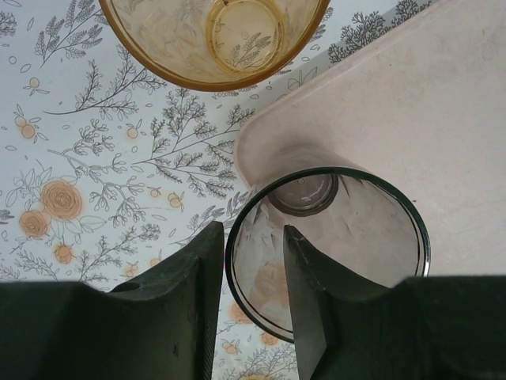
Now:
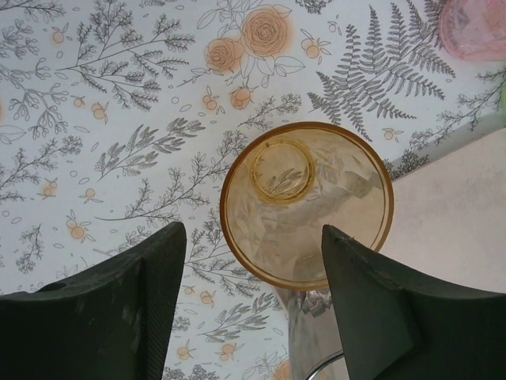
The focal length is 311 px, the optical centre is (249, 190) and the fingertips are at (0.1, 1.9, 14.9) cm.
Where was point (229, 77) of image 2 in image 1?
out of view
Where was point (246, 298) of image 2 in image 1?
[218, 199]
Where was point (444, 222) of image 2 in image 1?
[453, 91]
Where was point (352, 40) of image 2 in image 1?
out of view
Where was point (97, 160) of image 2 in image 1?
[36, 41]
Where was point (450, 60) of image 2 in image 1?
out of view
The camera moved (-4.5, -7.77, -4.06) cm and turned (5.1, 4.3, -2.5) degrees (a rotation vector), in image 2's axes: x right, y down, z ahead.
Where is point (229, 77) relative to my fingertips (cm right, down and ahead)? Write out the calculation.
Same point in image 1: out of view, so can't triangulate
Depth ≈ 26.8 cm
Right of the camera = (x - centre x) × depth / focal length = (229 - 249) × 26.8 / 311 = -1.7 cm
Down from the camera = (y - centre y) × depth / focal length = (77 - 190) × 26.8 / 311 = -9.7 cm
From the fingertips = (right, down, depth) - fingertips = (-1.7, -9.7, 26.8) - (0.1, 1.9, 14.9) = (-1.8, -11.6, 11.9) cm
If I closed now, would that point be between the fingertips? no
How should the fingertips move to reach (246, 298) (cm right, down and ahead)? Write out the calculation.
Same point in image 1: (218, 199)
Lens distortion: small
Without the rotation = (218, 199) rotated by (-5.1, -4.3, 2.5) degrees = (193, 225)
Disparity in y = 225 - 298 = -73 px
Pixels from centre = 225 - 190 = 35 px
Depth = (focal length × move down - pixels from centre × move ahead) / disparity = (311 × (-7.77) - 35 × (-4.06)) / (-73) = (-2416.47 - (-142.1)) / (-73) = -2274.37 / (-73) = 31.2 cm
Right of the camera = (x - centre x) × depth / focal length = (246 - 249) × 31.2 / 311 = -0.3 cm
Down from the camera = (y - centre y) × depth / focal length = (298 - 190) × 31.2 / 311 = 10.8 cm
From the fingertips = (right, down, depth) - fingertips = (-0.3, 10.8, 31.2) - (0.1, 1.9, 14.9) = (-0.4, 8.9, 16.3) cm
If I closed now, would that point be between the fingertips? no
